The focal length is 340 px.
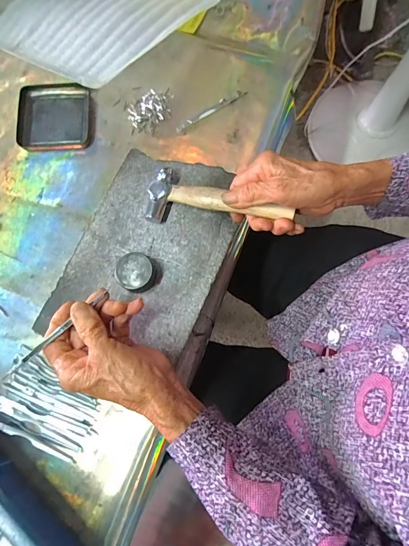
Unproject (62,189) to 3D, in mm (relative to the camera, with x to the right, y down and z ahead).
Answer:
(-193, -113, 460)

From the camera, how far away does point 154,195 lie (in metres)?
0.360

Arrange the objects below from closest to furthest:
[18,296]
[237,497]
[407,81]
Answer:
[237,497] < [18,296] < [407,81]

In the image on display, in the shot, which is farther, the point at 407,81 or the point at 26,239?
the point at 407,81

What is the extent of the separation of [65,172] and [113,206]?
0.140 meters

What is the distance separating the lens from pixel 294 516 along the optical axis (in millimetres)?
240

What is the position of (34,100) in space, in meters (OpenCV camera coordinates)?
(-0.248, -0.252, 0.495)

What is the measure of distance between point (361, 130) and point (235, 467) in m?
1.062

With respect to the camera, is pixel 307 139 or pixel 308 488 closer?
pixel 308 488

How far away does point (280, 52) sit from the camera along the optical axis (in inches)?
19.77

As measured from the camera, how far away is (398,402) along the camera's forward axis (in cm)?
22.2

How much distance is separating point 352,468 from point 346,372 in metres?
0.070

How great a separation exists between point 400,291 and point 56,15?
623 mm

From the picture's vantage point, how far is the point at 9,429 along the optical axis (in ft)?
1.239

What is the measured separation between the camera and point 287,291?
1.680 ft

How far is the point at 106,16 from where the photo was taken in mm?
504

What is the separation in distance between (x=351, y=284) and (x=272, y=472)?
0.176m

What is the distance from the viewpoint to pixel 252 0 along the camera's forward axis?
54.8cm

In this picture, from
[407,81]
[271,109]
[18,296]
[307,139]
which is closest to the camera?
[18,296]

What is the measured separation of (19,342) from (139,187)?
234 millimetres

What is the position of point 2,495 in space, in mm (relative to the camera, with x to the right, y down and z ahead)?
(-181, 200, 304)

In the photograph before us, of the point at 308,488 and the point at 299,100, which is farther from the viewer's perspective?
the point at 299,100

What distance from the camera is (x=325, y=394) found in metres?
0.304
